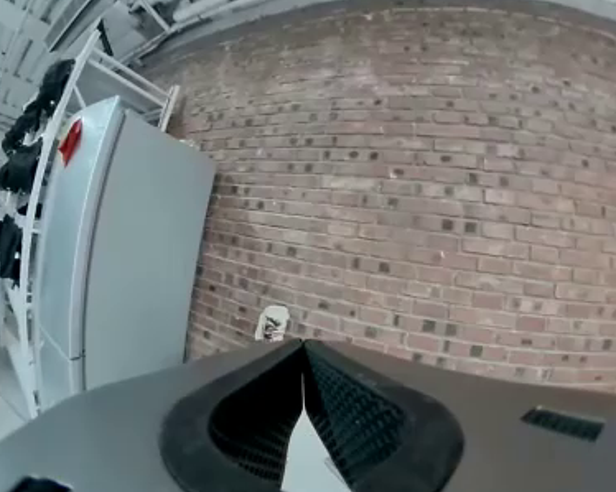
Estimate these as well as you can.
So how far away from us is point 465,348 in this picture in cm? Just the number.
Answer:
73.2
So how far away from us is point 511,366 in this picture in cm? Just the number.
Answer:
66.9
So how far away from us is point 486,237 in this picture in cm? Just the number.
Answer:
73.2
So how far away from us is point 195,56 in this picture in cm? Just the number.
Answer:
132.2
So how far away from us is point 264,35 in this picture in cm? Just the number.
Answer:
112.4
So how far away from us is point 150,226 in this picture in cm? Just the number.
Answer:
78.9
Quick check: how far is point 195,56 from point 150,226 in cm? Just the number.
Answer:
135.4
